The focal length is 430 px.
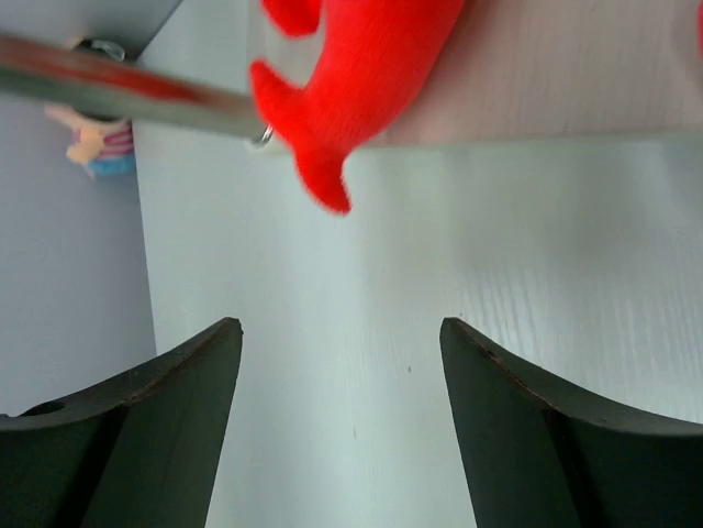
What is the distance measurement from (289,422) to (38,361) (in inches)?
14.85

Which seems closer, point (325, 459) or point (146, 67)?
point (325, 459)

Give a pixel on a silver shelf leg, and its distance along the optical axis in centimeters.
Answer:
[121, 94], 19.1 centimeters

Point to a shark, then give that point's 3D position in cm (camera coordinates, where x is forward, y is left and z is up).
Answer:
(352, 77), at (14.5, 0.0, 6.4)

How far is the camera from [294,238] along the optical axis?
13.50 inches

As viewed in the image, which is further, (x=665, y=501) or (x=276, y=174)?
(x=276, y=174)

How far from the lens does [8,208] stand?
527mm

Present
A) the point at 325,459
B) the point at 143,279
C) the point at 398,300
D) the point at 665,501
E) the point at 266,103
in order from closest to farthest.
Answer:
the point at 665,501 → the point at 266,103 → the point at 398,300 → the point at 325,459 → the point at 143,279

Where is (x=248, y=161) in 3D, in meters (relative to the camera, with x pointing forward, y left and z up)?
(0.382, 0.091, 0.094)

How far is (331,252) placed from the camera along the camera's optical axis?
1.029 ft

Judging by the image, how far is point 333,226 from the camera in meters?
0.31

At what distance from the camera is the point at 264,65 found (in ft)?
0.54

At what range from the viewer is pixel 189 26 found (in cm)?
44.4

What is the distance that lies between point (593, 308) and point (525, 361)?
11.2cm

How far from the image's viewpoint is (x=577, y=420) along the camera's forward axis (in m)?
0.07

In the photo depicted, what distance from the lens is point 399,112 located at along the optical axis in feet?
0.53

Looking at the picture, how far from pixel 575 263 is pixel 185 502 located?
182 mm

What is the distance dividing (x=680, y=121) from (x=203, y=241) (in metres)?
0.41

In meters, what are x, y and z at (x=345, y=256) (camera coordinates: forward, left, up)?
(0.304, 0.004, 0.008)
